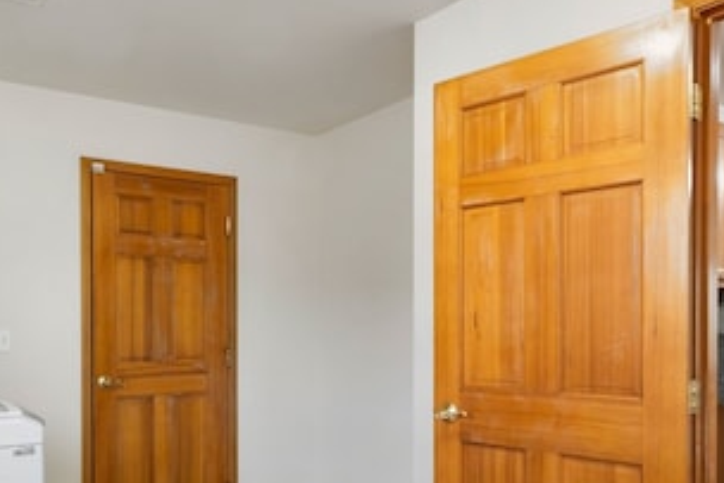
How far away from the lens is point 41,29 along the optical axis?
9.04 feet

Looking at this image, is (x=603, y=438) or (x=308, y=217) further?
(x=308, y=217)

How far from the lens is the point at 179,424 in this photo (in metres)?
3.71

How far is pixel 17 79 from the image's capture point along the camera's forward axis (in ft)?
10.7

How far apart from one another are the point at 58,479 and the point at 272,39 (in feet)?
7.89

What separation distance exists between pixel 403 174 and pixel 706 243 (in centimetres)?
201

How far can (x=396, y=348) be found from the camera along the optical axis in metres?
3.76

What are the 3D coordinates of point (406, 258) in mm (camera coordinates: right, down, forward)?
(214, 111, 3768)

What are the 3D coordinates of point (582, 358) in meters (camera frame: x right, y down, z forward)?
(0.63, 0.36, 2.08)

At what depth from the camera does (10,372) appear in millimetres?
3099

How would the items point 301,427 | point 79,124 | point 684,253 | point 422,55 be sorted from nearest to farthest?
point 684,253 → point 422,55 → point 79,124 → point 301,427

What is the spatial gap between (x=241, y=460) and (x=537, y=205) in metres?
2.56

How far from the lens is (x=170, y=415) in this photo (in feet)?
12.1

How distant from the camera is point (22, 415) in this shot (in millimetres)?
1853

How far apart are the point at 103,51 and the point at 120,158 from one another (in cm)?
77

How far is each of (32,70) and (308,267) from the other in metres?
2.00

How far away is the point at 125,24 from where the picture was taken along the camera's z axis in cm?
277

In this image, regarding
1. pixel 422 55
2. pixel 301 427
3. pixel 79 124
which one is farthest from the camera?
pixel 301 427

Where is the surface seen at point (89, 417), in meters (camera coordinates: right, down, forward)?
(-1.46, 0.94, 3.33)

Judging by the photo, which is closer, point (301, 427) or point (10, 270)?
point (10, 270)

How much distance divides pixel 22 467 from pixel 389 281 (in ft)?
7.90

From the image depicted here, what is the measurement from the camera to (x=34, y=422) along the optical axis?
1.84 m

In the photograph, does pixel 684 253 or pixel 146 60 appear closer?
pixel 684 253
